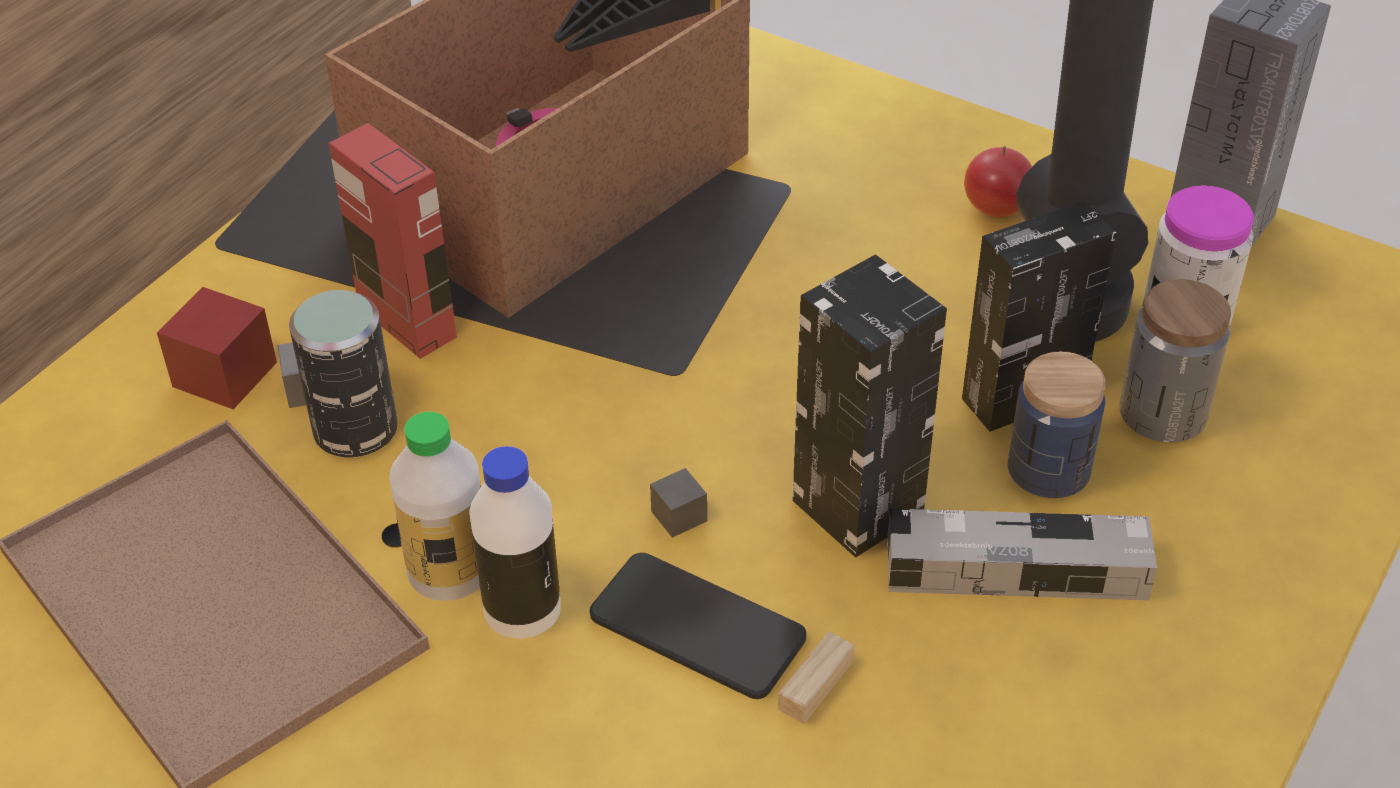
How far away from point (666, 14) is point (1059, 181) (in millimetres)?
361

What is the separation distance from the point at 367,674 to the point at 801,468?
1.131 ft

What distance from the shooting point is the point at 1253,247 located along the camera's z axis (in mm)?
1617

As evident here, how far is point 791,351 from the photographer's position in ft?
5.020

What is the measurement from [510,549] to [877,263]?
1.040 feet

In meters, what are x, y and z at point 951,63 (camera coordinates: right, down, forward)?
(0.395, -0.518, 2.941)

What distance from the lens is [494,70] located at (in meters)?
1.699

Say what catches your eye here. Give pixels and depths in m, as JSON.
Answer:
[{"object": "tray", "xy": [211, 604], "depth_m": 1.344}]

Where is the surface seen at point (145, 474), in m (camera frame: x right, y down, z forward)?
(-0.424, 0.062, 1.433)

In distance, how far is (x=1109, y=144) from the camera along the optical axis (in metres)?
1.411

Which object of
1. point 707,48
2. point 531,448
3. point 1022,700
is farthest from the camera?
point 707,48

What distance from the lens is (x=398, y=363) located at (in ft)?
5.000

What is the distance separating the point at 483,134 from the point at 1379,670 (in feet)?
3.833

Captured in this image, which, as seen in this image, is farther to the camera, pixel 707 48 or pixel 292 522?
pixel 707 48

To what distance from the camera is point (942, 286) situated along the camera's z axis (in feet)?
5.200

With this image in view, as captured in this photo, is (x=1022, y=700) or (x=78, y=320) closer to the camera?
(x=1022, y=700)

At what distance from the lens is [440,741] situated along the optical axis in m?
1.263

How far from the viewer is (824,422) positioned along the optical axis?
1.319m
